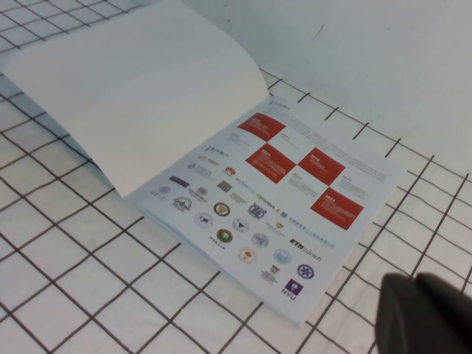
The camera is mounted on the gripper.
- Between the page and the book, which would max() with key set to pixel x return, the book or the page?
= the book
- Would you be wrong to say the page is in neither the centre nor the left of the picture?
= yes
